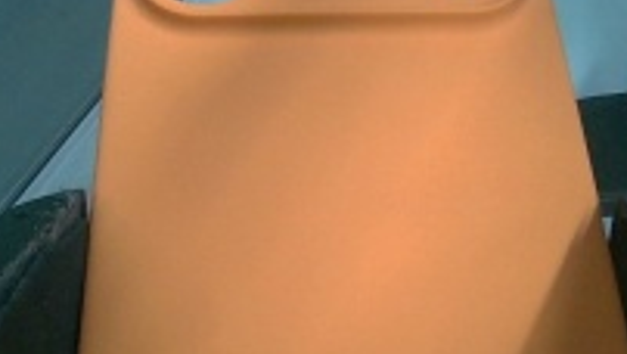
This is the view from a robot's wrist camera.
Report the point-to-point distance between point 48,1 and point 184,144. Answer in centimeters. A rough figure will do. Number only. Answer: 11
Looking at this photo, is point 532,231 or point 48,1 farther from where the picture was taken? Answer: point 48,1
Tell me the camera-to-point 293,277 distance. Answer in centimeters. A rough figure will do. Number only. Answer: 9
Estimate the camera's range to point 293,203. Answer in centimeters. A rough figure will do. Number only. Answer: 10
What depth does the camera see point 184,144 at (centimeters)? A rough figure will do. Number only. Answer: 10
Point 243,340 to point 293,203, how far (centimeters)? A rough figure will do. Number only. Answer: 2
